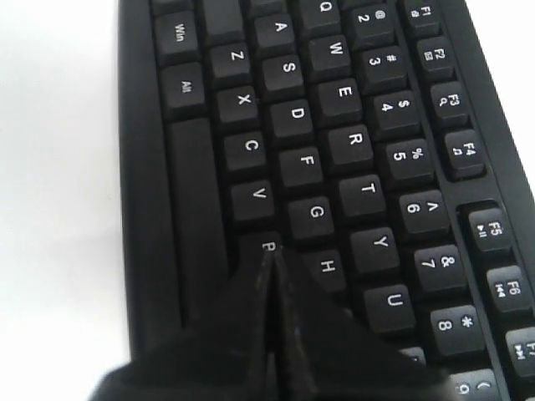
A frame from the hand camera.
Q: What is the projected distance from the fingertips to the keyboard @ x=351, y=150 along the approach direction?
A: 4.0 cm.
Q: To get my fingers lined up with the keyboard @ x=351, y=150, which way and how far do I move sideways?
A: 2.9 cm right.
